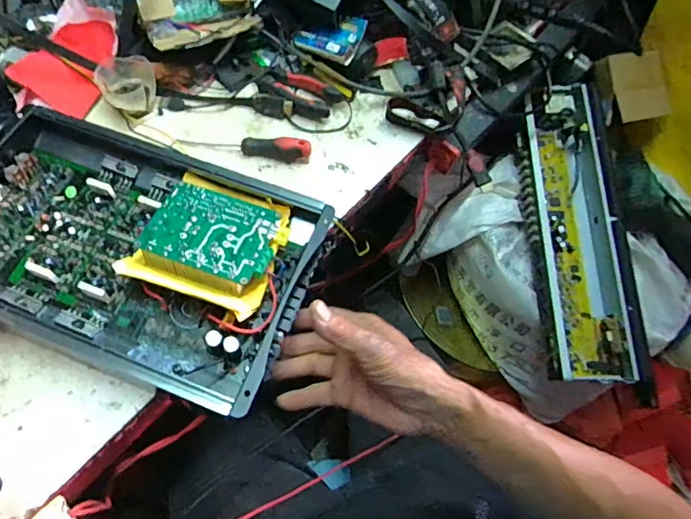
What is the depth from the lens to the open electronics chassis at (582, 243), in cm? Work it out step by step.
Edge pixels: (554, 85), (603, 382)
Real span across the line of sight ≈ 41.0 cm
Apparent span = √((603 - 554)² + (382 - 85)²) = 301 px
Focal length ≈ 500 px
Distance from the camera = focal length × real span / apparent span = 500 × 41.0 / 301 = 68.1 cm
